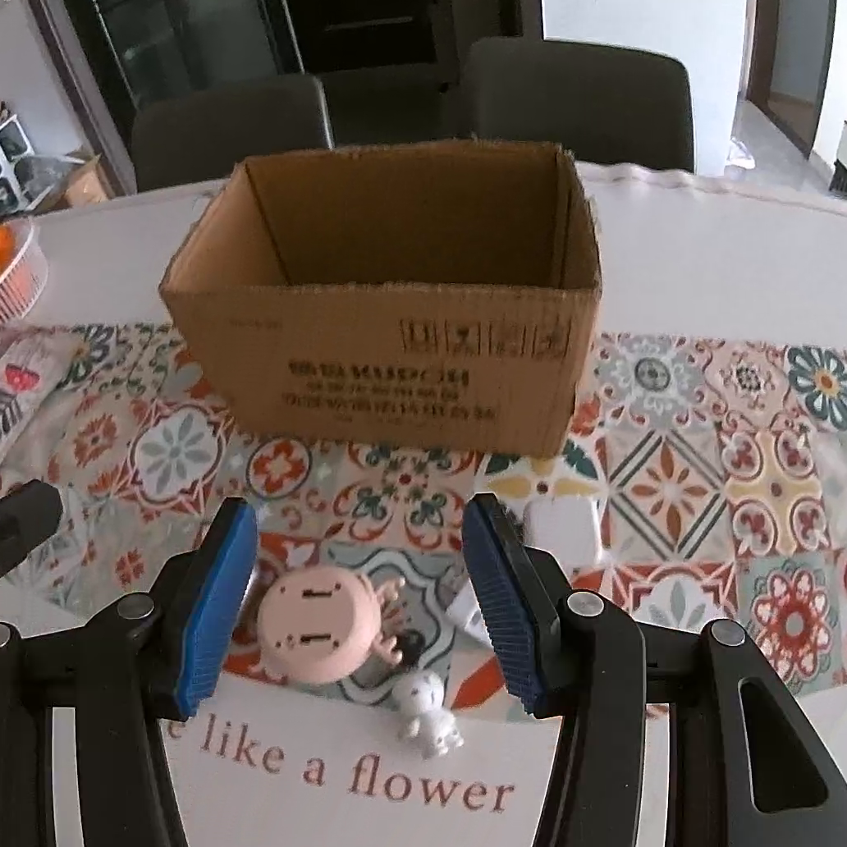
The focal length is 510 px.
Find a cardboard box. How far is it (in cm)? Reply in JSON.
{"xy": [391, 339], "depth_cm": 25.4}
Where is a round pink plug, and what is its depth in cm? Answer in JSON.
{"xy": [319, 628], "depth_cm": 24.5}
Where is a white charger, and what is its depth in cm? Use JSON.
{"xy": [565, 529], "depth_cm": 25.9}
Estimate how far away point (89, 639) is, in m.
0.07
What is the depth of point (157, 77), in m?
1.45
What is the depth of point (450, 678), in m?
0.24
